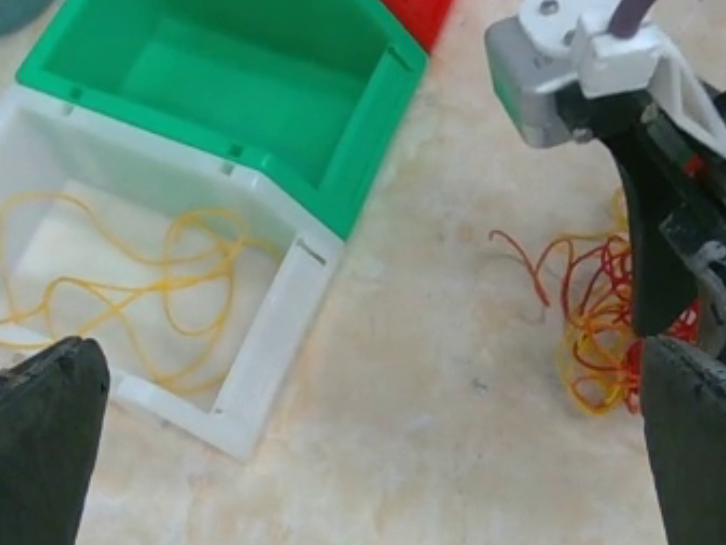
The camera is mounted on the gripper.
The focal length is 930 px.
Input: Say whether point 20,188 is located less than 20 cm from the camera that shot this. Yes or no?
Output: No
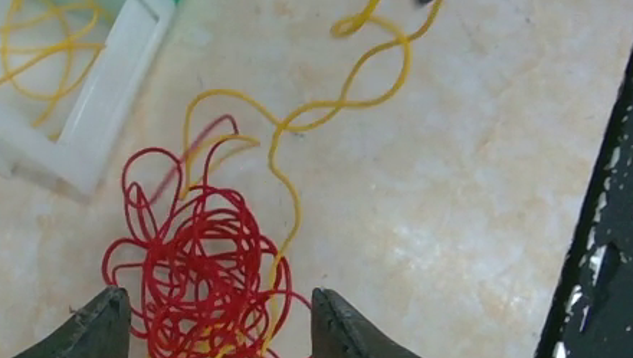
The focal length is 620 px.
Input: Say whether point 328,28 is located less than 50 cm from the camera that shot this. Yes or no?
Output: Yes
